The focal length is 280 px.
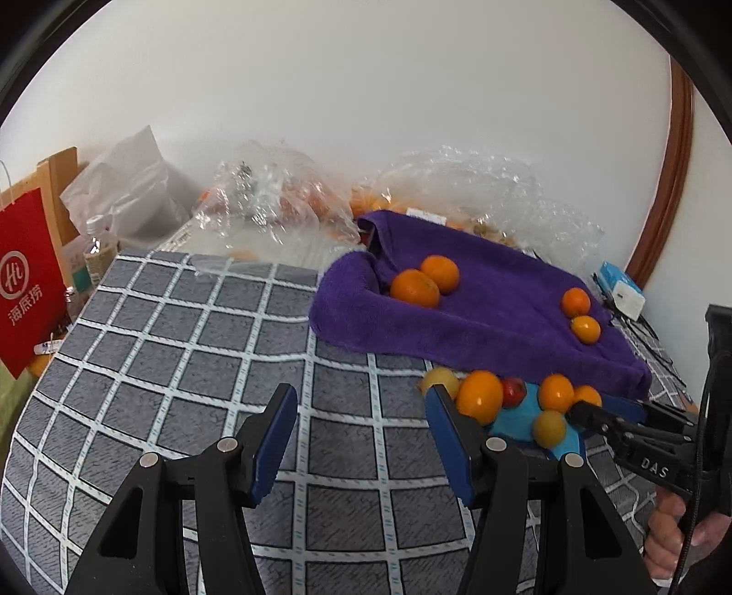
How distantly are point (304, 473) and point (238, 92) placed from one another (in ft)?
1.772

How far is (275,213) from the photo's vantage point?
0.275 meters

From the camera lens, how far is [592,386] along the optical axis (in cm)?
19.3

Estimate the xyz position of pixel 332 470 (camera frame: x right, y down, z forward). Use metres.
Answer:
(-0.015, 0.076, 0.125)

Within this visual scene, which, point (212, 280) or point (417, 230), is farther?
point (417, 230)

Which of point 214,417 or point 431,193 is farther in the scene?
point 431,193

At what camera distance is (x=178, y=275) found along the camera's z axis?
0.667ft

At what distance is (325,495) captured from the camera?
4.48 inches

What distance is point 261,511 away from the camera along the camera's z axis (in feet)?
0.330

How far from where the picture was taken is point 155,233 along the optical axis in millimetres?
363

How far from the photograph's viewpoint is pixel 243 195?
0.873 feet

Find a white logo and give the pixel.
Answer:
(13,275)

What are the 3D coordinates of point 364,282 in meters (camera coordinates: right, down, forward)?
(0.002, -0.024, 0.191)

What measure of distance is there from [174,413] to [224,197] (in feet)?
0.737

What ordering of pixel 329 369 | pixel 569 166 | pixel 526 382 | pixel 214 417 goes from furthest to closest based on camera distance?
pixel 569 166
pixel 526 382
pixel 329 369
pixel 214 417

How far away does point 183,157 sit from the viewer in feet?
1.297

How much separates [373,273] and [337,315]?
0.178 feet

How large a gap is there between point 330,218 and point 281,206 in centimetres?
5.6

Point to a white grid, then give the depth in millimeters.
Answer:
[192,357], 159 millimeters

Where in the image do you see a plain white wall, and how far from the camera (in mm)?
[366,92], 344 mm
